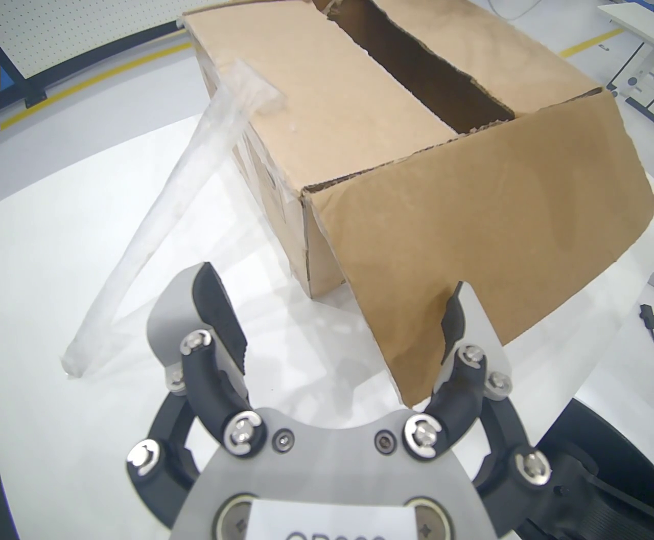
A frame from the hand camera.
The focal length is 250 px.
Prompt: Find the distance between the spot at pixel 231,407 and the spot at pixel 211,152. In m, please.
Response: about 0.150 m

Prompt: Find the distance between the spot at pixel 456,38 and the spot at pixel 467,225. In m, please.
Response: about 0.223 m

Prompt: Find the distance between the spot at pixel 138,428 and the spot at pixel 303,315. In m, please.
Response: about 0.177 m

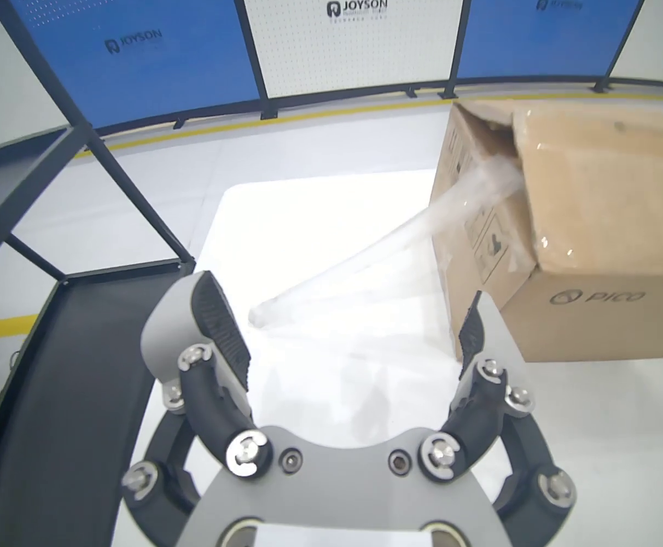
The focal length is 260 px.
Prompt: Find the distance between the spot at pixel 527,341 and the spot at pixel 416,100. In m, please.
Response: about 2.404 m

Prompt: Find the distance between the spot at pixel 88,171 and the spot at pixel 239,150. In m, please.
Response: about 1.002 m

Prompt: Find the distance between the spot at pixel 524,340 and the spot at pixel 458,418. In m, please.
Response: about 0.198 m

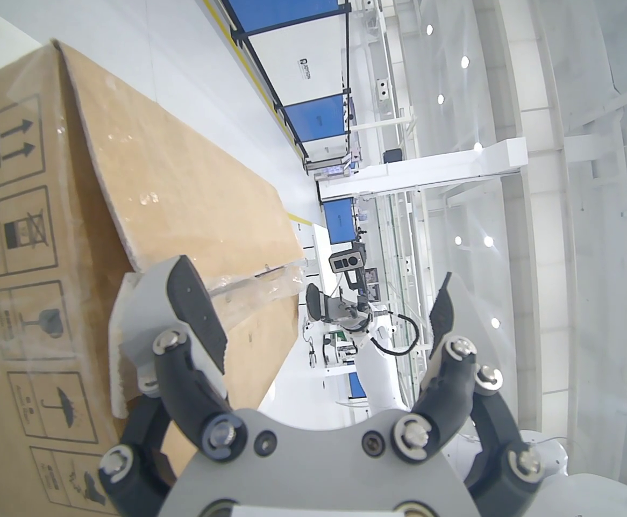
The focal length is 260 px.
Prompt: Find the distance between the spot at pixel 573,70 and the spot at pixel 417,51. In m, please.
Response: about 3.256 m

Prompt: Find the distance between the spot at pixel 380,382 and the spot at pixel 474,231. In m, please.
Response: about 6.180 m

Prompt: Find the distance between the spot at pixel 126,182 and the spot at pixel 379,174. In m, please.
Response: about 5.952 m

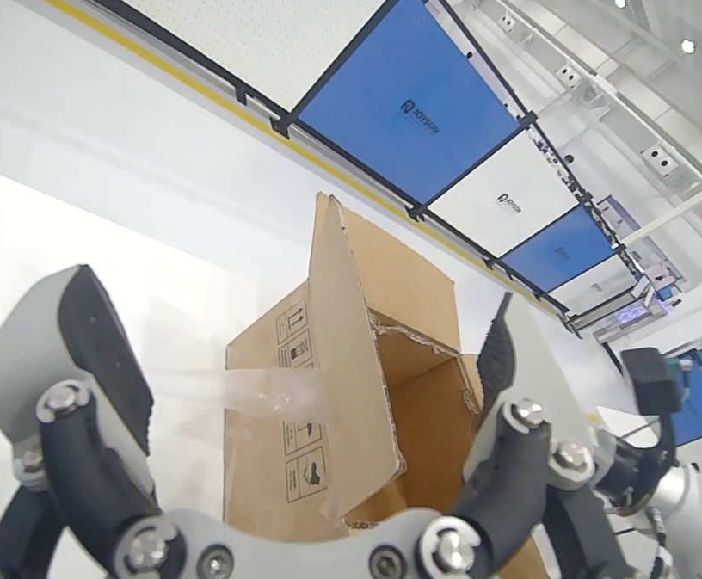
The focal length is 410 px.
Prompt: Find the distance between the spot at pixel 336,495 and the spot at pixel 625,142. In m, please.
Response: about 7.169 m

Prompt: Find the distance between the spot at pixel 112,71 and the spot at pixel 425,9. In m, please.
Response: about 1.627 m

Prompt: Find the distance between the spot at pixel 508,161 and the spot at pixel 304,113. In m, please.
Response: about 1.670 m

